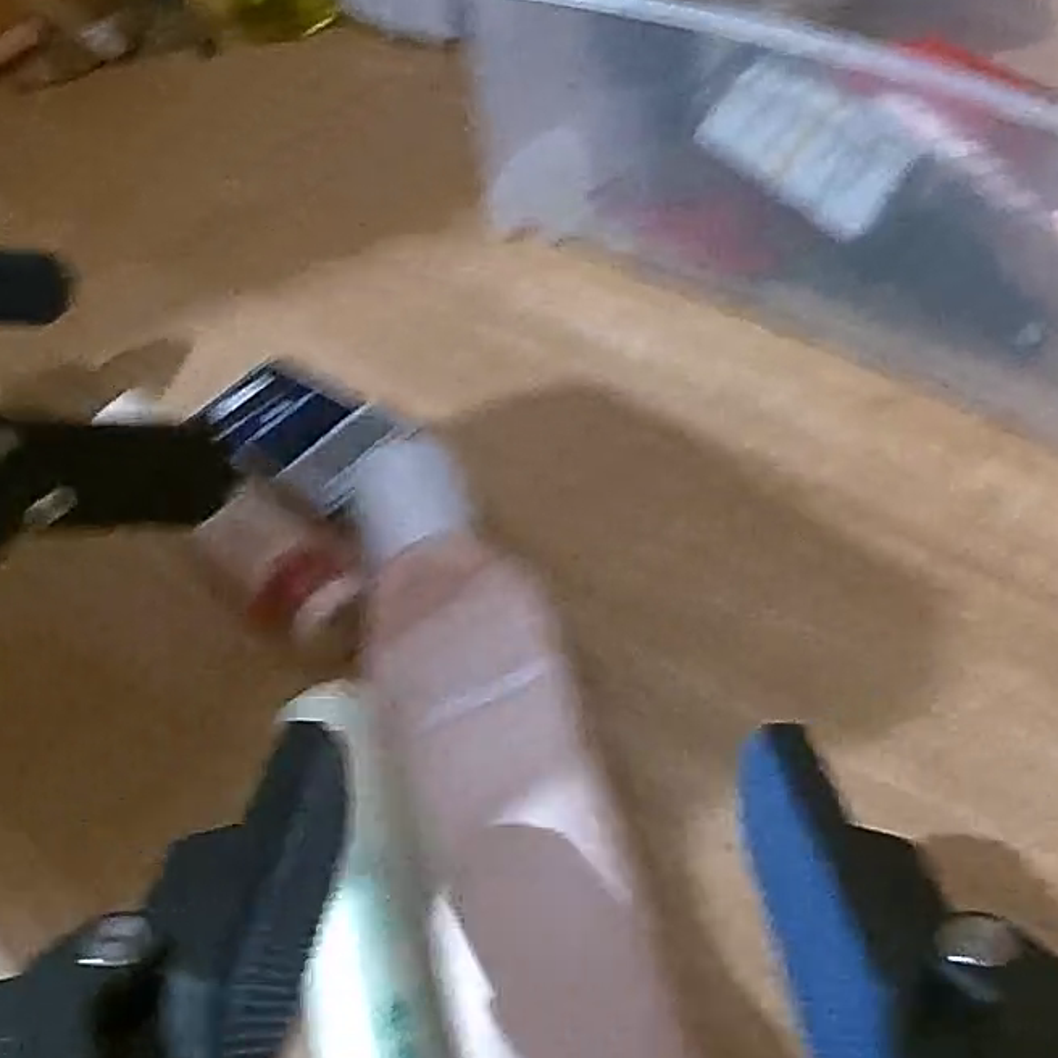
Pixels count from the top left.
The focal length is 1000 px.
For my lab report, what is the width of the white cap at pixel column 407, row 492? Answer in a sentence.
I'd say 21 millimetres.
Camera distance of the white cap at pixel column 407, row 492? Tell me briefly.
Roughly 175 millimetres from the viewpoint.
